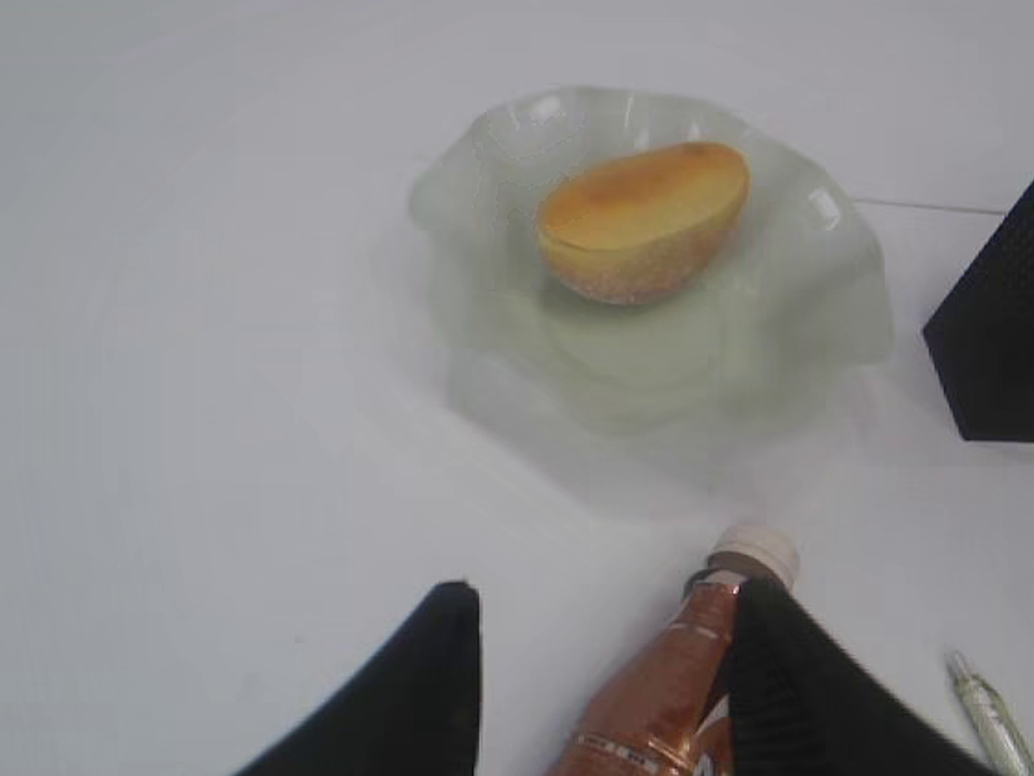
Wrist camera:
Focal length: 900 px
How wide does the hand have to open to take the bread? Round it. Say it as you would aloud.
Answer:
Six centimetres
